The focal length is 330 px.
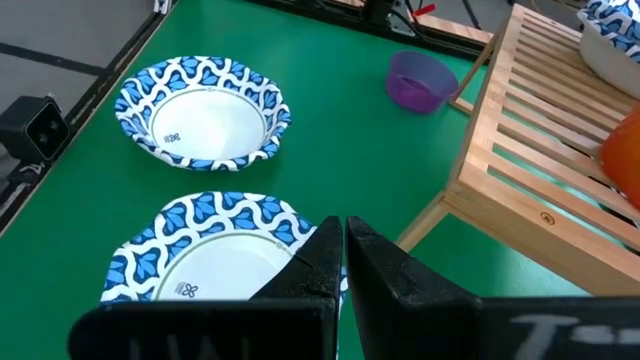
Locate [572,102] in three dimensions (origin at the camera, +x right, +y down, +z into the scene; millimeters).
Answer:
(229, -71, 292)

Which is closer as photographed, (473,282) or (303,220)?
(303,220)

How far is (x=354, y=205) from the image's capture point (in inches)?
14.86

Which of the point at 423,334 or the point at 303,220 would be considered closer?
the point at 423,334

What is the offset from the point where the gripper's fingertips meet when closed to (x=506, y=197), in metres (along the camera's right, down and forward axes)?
(0.099, -0.009, 0.081)

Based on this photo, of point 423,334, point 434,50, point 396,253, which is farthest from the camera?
point 434,50

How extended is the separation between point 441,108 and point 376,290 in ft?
1.75

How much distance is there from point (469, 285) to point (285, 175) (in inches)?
9.20

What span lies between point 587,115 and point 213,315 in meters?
0.36

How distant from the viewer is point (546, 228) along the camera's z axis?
182 mm

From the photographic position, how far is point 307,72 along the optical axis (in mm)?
522

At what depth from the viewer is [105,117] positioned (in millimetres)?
372

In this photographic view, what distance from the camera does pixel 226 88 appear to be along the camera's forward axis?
42.3 centimetres

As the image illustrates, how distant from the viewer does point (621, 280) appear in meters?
0.18

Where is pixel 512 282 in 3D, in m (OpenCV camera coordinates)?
(0.214, 0.112, 0.359)

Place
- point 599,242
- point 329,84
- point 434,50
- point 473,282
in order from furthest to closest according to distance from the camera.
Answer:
point 434,50 → point 329,84 → point 473,282 → point 599,242

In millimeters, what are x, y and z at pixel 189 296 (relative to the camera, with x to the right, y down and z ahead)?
(-108, 95, 268)

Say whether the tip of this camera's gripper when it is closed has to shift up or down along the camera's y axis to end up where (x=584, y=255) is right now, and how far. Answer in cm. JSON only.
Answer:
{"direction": "down", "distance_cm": 2.3}

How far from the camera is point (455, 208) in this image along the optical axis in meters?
0.21

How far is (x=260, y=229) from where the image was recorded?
306 millimetres

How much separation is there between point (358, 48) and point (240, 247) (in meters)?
0.46

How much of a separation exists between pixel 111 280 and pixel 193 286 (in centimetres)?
6.4

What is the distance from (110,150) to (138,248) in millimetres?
158

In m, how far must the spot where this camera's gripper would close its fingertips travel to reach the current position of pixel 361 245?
0.03

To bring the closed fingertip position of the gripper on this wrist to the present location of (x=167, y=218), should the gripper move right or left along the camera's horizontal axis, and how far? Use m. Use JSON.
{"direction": "left", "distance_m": 0.134}

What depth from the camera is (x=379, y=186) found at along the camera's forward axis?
40.4 centimetres

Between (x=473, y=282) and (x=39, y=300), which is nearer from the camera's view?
(x=39, y=300)
